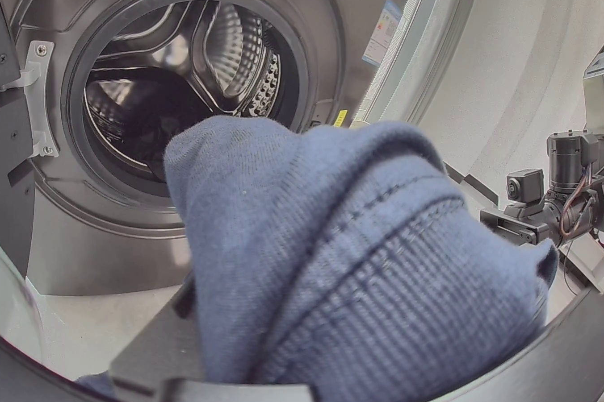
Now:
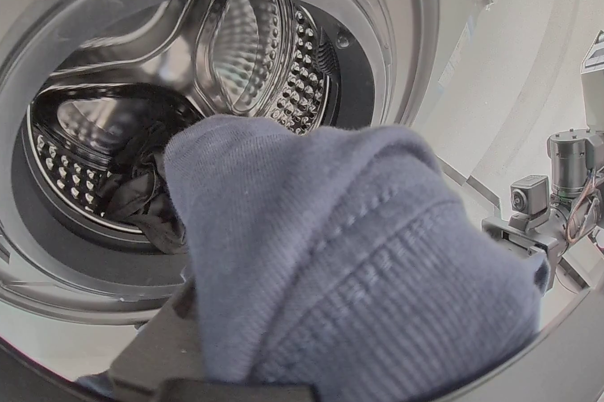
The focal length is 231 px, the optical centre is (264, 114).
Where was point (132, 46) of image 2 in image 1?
[145, 39]
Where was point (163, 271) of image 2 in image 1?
[159, 190]
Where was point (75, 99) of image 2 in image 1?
[101, 80]
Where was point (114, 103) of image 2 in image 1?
[130, 84]
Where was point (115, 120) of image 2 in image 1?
[131, 97]
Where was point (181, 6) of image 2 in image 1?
[182, 9]
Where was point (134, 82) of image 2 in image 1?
[146, 66]
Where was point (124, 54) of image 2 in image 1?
[139, 46]
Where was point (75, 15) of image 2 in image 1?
[133, 9]
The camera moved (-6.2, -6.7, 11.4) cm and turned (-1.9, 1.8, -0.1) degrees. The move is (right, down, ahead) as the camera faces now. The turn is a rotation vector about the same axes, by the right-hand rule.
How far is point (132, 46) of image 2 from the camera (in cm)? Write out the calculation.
Same point in image 1: (145, 39)
Lens distortion: too large to triangulate
Depth ~ 30.9 cm
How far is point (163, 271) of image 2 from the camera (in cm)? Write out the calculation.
Same point in image 1: (159, 190)
Lens distortion: too large to triangulate
Depth ~ 21.2 cm
